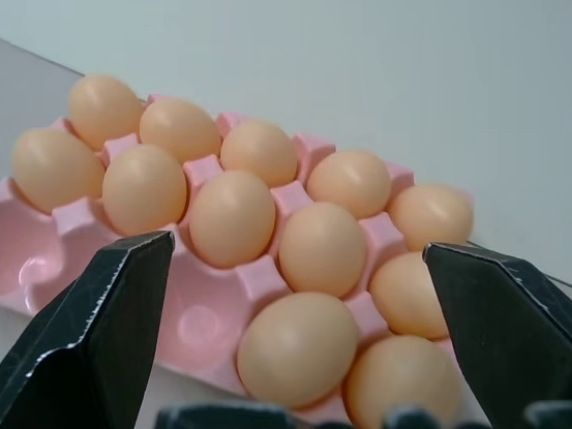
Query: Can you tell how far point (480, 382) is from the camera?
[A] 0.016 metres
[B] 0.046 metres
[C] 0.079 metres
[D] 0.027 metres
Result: C
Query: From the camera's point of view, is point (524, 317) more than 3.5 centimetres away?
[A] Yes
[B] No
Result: A
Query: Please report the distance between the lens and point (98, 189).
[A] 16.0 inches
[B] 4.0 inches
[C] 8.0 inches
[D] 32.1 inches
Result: C
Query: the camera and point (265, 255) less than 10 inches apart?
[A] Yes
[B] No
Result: A
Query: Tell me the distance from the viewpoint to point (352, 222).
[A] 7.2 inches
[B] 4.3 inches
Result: A
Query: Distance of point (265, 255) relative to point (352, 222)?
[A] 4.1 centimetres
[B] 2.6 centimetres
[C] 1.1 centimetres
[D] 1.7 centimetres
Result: A
